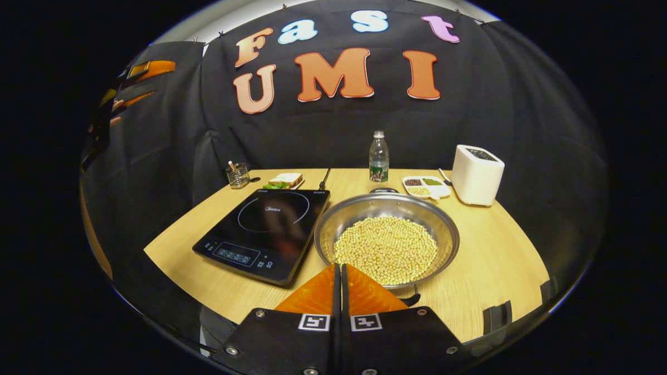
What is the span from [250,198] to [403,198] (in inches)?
16.33

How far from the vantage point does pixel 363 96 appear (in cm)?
67.6

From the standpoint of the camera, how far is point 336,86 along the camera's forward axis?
663mm

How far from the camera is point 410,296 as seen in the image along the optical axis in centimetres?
20.6

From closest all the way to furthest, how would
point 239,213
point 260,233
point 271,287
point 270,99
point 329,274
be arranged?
1. point 329,274
2. point 271,287
3. point 260,233
4. point 239,213
5. point 270,99

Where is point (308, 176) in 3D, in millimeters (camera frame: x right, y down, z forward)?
(-105, -51, 751)

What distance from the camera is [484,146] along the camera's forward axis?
0.617 m

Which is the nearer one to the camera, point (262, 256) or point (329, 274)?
point (329, 274)

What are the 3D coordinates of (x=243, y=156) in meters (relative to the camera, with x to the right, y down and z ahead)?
(-0.505, -0.198, 0.896)

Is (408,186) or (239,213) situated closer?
(239,213)

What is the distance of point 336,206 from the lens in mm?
381

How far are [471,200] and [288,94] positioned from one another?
2.858ft

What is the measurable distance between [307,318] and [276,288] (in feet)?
0.779

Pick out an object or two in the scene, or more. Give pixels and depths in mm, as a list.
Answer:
- round steel pot (387,238): 329 mm
- glossy flat cooktop (266,231): 339 mm

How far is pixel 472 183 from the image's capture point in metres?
0.380

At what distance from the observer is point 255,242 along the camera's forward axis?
306 millimetres

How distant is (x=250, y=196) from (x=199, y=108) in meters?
0.835

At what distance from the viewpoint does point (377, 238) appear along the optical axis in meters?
0.333
